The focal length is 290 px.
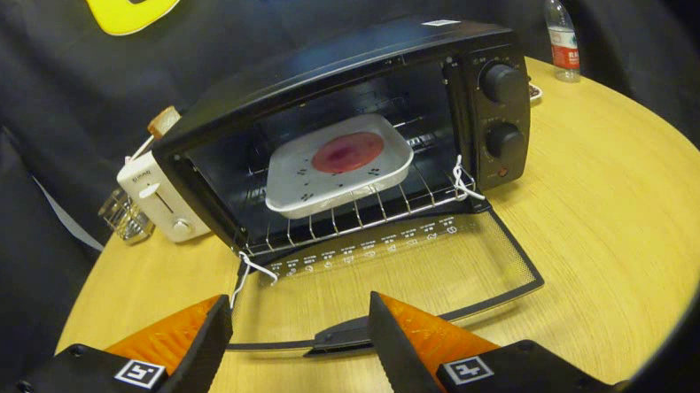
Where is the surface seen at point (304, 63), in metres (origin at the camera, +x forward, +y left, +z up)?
(0.259, 0.041, 0.152)

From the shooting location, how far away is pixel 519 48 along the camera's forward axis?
0.584ft

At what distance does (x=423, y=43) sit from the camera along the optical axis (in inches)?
7.45

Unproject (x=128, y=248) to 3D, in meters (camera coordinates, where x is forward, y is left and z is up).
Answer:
(0.442, 0.426, -0.123)

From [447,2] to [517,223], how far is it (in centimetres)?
68.8

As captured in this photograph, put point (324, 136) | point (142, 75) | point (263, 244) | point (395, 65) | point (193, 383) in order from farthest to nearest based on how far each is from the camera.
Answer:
point (142, 75) → point (324, 136) → point (263, 244) → point (395, 65) → point (193, 383)

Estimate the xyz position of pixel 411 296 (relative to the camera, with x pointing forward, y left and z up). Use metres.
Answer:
(0.234, -0.056, -0.099)

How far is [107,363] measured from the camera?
5.1 cm

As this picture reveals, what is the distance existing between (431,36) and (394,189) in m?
0.17

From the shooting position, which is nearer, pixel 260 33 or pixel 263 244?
pixel 263 244

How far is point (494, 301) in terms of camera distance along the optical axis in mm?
178

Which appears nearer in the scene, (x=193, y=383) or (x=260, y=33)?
(x=193, y=383)

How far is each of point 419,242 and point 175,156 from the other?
0.24 metres

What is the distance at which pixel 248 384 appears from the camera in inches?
7.94

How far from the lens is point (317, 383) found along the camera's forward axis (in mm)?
194

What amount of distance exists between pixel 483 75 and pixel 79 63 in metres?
0.94

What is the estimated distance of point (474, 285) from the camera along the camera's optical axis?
0.730ft

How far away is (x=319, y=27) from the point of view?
577 mm

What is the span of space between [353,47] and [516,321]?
1.030 ft

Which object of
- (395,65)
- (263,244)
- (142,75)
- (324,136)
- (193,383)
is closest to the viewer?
(193,383)

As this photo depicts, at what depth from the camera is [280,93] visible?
0.20 meters

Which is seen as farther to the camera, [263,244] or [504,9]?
[504,9]

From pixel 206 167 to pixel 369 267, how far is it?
19.2 centimetres
